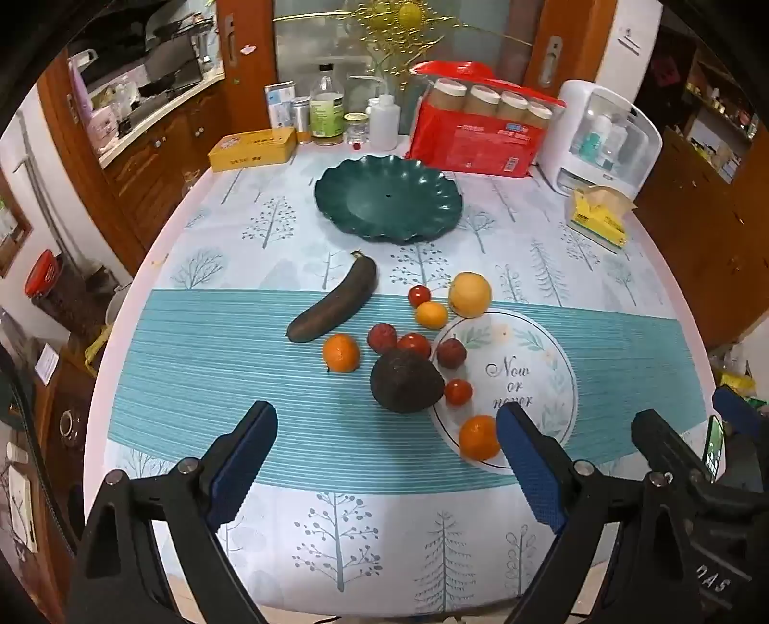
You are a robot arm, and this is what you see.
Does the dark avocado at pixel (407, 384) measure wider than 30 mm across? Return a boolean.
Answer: true
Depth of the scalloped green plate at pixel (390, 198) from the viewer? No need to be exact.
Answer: Looks like 45 cm.
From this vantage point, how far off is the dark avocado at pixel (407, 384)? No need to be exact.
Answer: 25 cm or so.
